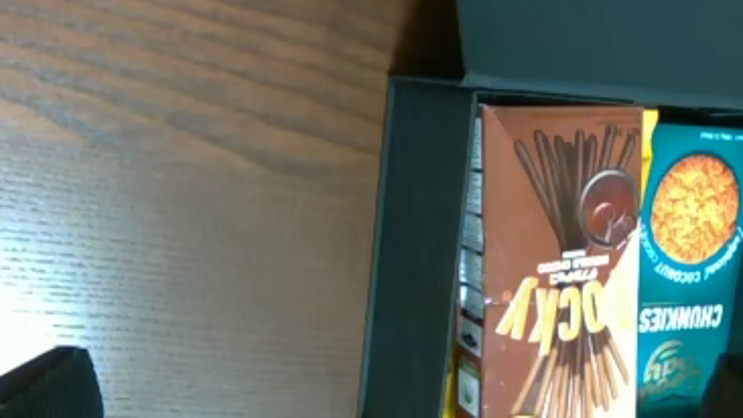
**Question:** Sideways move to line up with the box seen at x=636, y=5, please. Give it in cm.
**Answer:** 10.3 cm right

